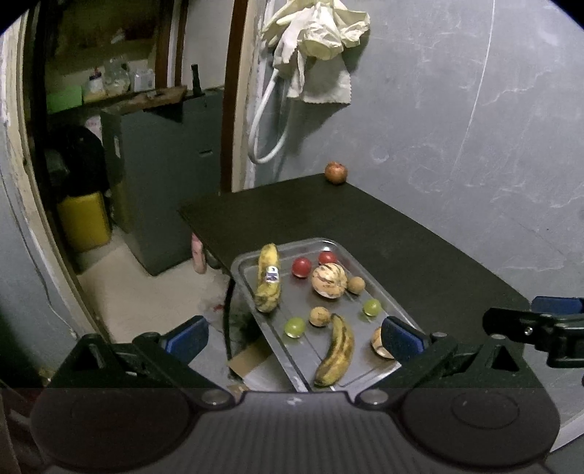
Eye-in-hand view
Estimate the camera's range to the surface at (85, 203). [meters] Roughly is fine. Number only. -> 1.20
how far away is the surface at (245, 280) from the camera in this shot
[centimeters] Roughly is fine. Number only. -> 41
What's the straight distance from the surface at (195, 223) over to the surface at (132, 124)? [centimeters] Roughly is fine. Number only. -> 72
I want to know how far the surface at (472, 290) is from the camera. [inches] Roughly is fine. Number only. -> 19
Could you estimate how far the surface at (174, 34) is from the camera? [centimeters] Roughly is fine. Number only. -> 124
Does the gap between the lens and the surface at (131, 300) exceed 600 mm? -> Yes.
